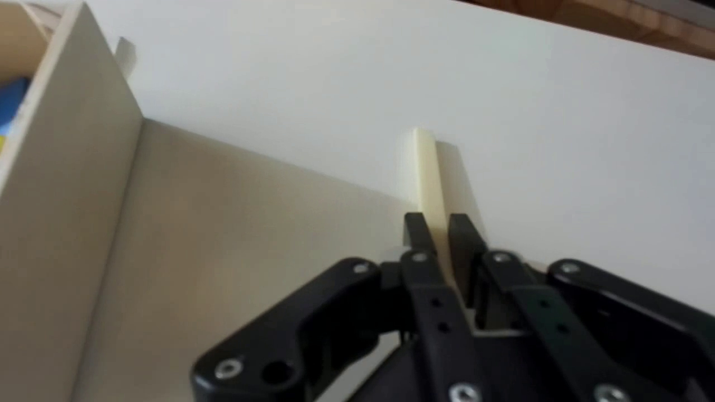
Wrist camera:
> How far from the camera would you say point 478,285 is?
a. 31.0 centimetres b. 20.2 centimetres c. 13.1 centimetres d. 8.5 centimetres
c. 13.1 centimetres
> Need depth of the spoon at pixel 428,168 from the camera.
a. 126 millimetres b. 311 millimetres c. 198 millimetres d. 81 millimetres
c. 198 millimetres
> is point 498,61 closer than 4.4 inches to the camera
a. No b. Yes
a. No
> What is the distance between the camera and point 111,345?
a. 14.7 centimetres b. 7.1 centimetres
a. 14.7 centimetres
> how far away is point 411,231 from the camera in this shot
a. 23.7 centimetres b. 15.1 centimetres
b. 15.1 centimetres
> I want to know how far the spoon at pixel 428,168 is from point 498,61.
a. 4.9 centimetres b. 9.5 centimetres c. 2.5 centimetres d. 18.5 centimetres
b. 9.5 centimetres
